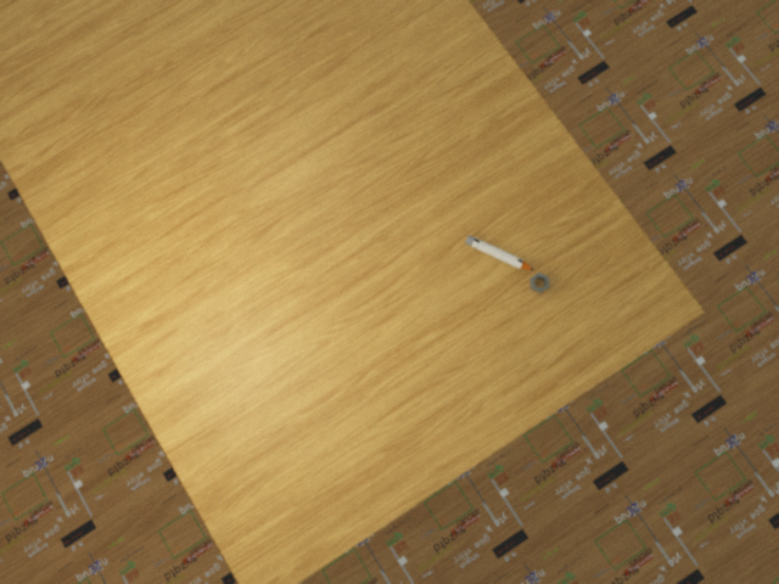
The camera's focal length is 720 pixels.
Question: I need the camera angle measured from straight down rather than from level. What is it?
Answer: 12°

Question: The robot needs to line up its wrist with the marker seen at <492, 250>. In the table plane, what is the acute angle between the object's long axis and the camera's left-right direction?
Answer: 27°

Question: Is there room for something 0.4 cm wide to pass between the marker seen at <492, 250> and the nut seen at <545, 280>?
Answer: yes

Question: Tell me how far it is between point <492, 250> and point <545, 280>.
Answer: 8.9 cm

